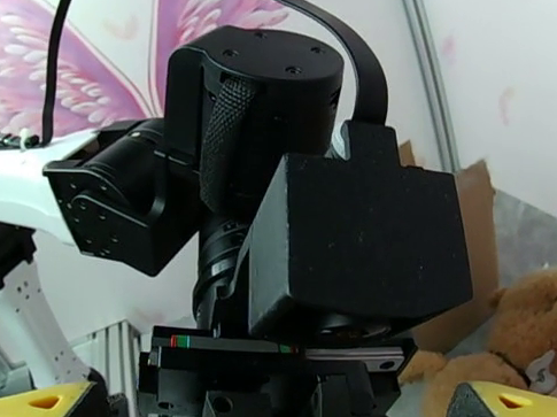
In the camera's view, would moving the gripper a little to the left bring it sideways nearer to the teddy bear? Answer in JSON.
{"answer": "no"}
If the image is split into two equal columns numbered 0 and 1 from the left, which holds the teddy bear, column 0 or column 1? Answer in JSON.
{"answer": "column 1"}
